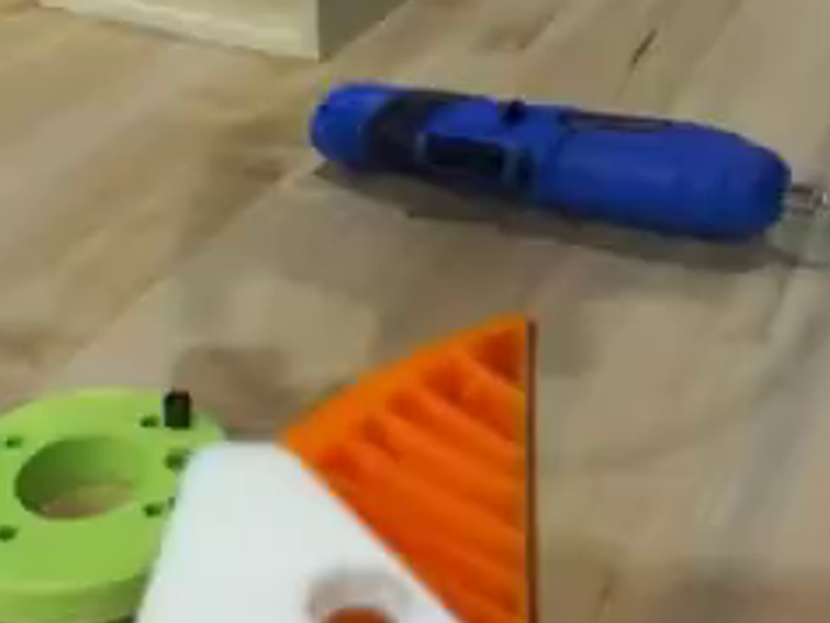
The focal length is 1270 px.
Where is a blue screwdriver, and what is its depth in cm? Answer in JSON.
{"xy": [646, 173], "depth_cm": 51.1}
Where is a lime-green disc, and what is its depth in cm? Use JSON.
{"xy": [47, 505], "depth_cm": 39.0}
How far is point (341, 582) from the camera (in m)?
0.14
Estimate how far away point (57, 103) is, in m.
0.62
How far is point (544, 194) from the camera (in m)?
0.53
